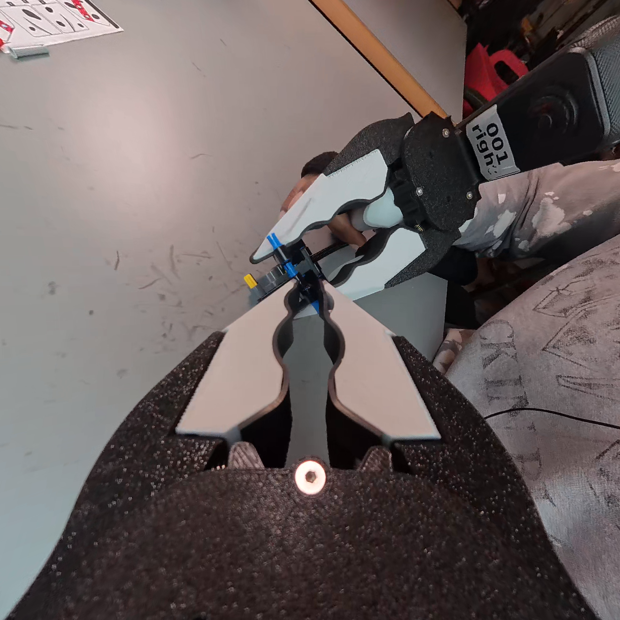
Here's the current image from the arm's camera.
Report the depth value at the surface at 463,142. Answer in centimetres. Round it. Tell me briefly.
Looking through the camera, the surface at 463,142 is about 17 centimetres away.
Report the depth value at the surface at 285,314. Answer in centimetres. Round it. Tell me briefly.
Looking through the camera, the surface at 285,314 is about 11 centimetres away.
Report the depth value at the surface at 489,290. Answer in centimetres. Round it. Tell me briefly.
Looking through the camera, the surface at 489,290 is about 74 centimetres away.
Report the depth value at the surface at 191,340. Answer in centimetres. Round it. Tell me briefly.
Looking through the camera, the surface at 191,340 is about 18 centimetres away.
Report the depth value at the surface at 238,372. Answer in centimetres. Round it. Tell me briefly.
Looking through the camera, the surface at 238,372 is about 8 centimetres away.
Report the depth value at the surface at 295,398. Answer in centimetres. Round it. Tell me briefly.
Looking through the camera, the surface at 295,398 is about 20 centimetres away.
